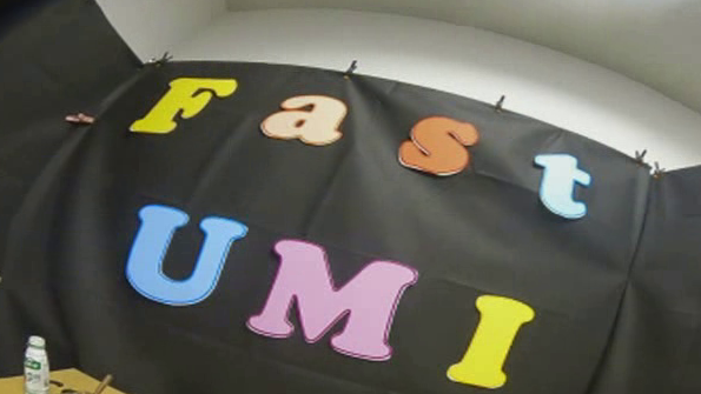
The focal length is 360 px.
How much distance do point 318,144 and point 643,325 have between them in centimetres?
109.0

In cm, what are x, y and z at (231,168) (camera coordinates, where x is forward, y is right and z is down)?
(102.5, -35.7, -12.1)

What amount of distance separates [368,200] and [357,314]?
33.3 centimetres

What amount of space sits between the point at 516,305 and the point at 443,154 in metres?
0.509

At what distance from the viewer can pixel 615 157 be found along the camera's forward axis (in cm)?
94.5

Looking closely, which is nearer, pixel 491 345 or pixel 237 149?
pixel 491 345

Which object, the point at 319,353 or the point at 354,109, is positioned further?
the point at 354,109

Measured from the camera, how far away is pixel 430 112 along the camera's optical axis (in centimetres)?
105.6

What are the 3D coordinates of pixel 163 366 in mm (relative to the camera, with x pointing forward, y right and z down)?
(813, -580, 480)

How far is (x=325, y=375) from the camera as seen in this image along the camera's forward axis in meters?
0.761

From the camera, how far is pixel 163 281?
35.78 inches

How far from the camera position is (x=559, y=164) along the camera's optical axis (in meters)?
0.946

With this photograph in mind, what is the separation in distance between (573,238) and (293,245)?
75.5 cm

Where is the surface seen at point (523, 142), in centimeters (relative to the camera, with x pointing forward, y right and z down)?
(98.4, 49.8, -22.1)

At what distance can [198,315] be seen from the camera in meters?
0.860

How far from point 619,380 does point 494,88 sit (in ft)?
3.670

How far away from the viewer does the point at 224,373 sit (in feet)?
2.589

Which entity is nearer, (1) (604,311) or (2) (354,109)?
(1) (604,311)

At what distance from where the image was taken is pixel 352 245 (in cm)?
89.3

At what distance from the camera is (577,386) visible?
0.673 metres

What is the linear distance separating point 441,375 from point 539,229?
0.514 meters
